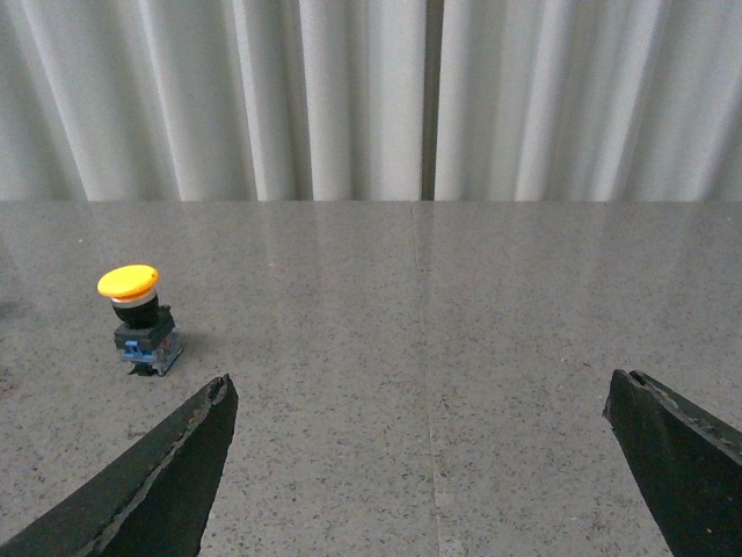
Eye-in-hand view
What's the depth of the yellow button in this frame? Roughly is fine. Answer in a sentence. -> I'd estimate 13 inches.
Is the width of the yellow button above 2.1 inches? -> no
